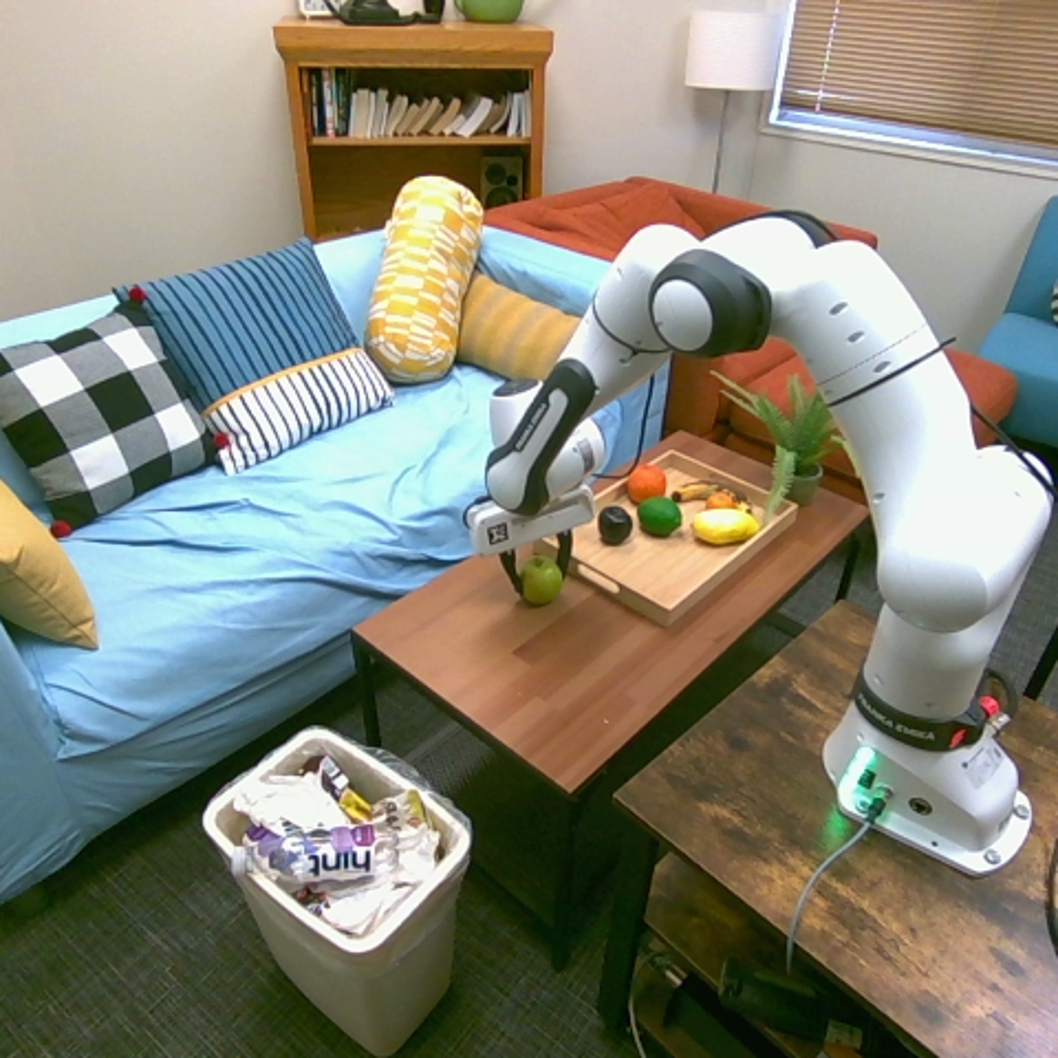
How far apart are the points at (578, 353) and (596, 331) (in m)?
0.033
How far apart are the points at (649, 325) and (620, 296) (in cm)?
4.4
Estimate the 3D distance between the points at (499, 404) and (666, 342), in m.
0.303
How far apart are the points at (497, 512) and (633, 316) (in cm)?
42.7
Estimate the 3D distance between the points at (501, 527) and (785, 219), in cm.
60.9
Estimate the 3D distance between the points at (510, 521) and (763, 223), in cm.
59.4
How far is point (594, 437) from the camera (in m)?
1.178
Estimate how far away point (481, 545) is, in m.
1.306
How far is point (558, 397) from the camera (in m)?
1.029
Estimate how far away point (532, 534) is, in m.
1.332
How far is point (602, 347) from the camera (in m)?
0.991
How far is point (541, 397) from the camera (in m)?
1.047
